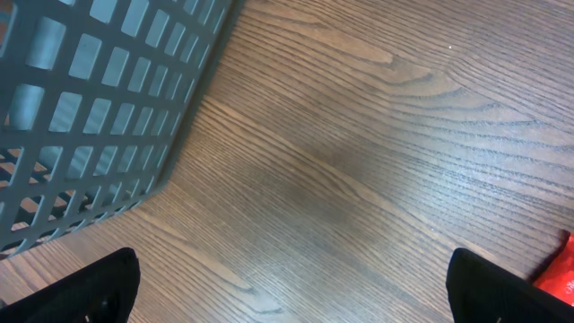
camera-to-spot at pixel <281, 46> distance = 310 millimetres
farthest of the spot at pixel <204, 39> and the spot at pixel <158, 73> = the spot at pixel <204, 39>
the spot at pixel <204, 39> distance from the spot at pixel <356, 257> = 258 millimetres
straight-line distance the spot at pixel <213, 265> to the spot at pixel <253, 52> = 246 millimetres
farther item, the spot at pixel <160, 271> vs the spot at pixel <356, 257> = the spot at pixel <160, 271>
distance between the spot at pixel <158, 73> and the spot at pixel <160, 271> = 247 millimetres
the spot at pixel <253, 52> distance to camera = 319 millimetres
